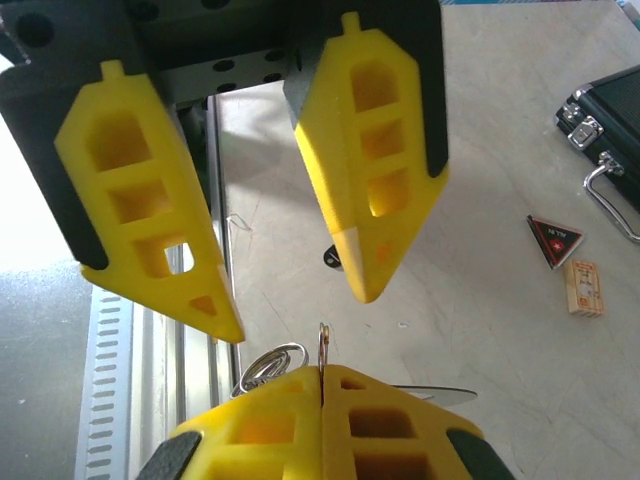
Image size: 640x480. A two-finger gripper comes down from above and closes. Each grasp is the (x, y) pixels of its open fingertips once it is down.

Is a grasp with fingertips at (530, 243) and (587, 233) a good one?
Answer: Yes

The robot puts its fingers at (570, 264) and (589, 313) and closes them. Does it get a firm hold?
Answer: No

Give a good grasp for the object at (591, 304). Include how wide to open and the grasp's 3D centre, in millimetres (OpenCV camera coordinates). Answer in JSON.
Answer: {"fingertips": [[542, 276], [608, 274]], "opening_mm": 79, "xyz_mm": [288, 38, 432]}

